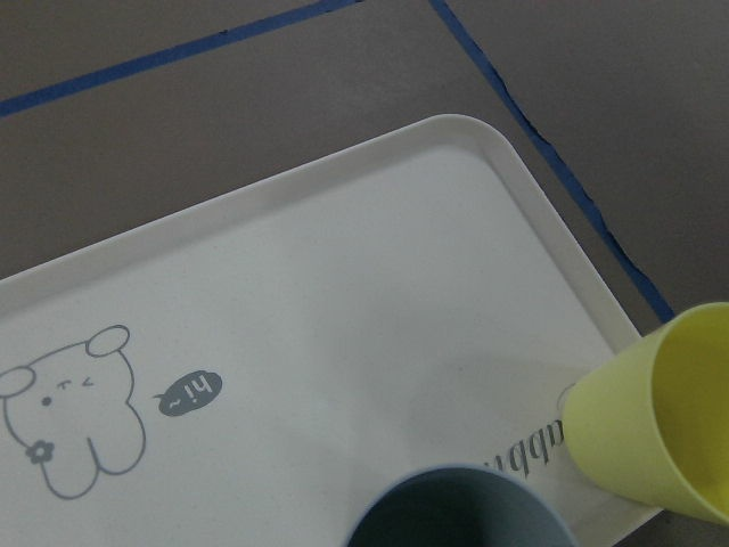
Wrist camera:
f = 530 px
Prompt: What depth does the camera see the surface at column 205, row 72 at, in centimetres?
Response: It's roughly 29.9 cm from the lens.

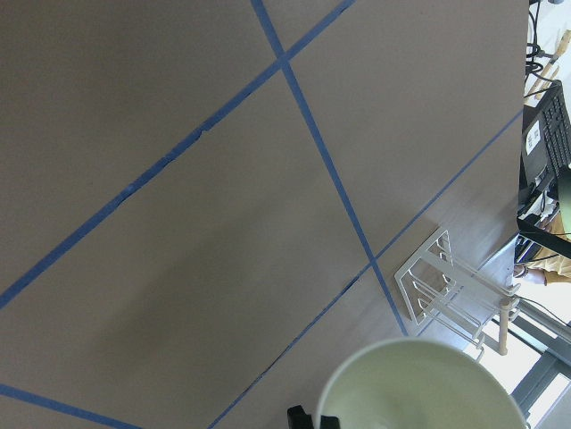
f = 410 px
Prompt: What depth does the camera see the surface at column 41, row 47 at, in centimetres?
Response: It's roughly 27.6 cm from the lens.

